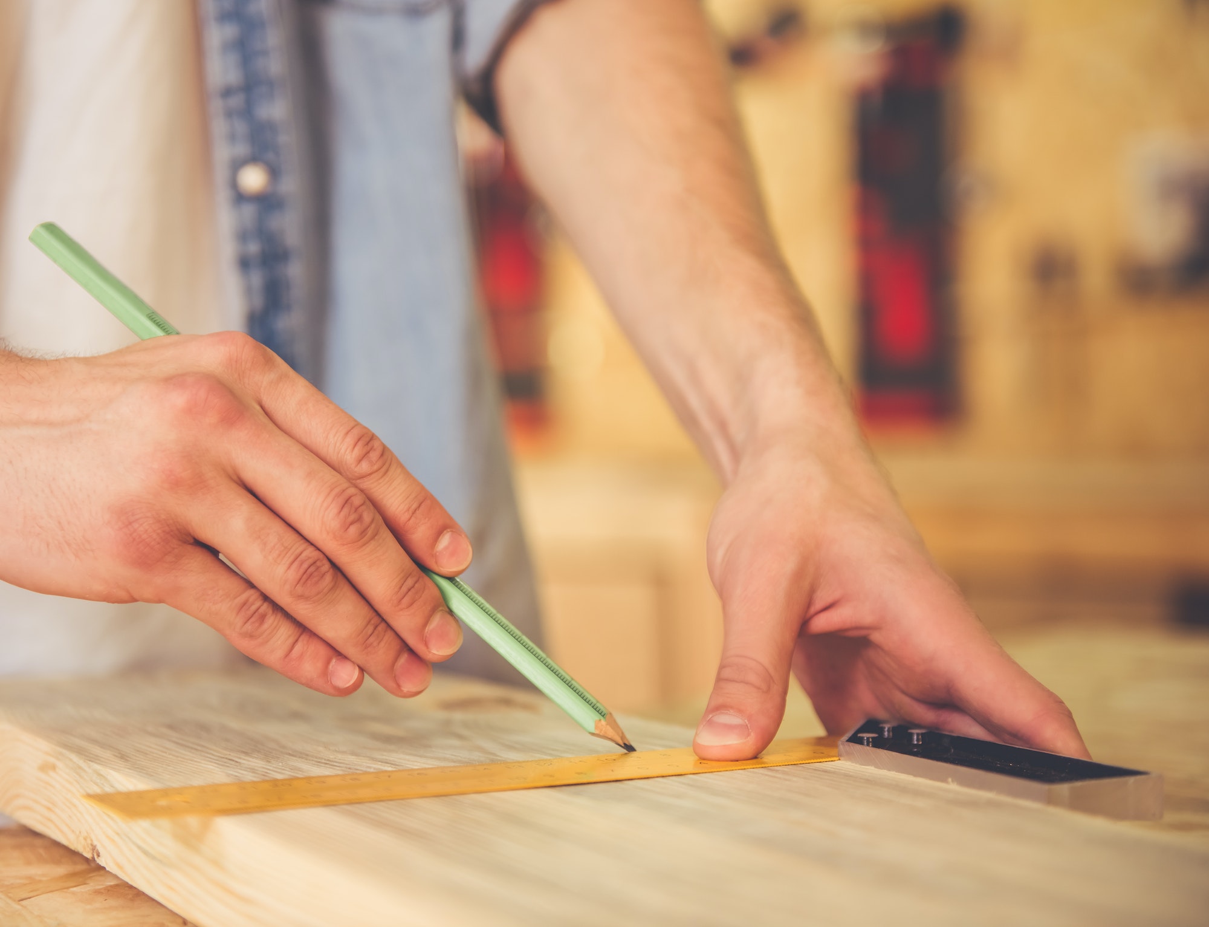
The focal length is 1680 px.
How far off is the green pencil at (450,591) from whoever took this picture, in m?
Close to 0.373 meters.

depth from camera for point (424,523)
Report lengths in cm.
Estimated at 36.6 centimeters.

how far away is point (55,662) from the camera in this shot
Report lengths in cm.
About 46.1 centimeters from the camera.

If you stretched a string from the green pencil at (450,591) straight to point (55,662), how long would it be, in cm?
14.8 centimeters or so.

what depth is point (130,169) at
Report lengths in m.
Point (130,169) sits about 0.466 meters away.

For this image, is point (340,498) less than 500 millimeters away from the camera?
Yes.

